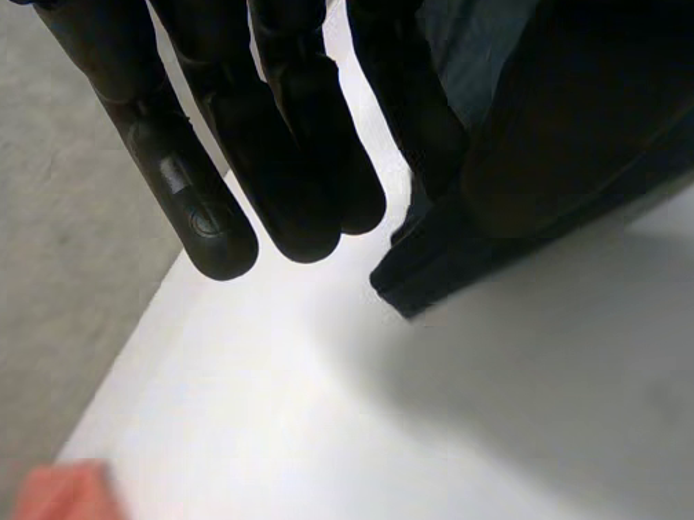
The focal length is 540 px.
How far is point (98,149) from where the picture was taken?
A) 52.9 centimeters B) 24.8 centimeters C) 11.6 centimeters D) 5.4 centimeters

A

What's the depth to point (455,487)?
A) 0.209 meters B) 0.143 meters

B

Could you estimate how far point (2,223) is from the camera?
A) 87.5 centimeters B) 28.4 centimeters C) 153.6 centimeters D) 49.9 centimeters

D

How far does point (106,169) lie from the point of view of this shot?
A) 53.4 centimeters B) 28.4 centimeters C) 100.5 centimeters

A

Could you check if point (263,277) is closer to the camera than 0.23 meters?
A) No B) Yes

A

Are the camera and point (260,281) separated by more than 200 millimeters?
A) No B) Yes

B

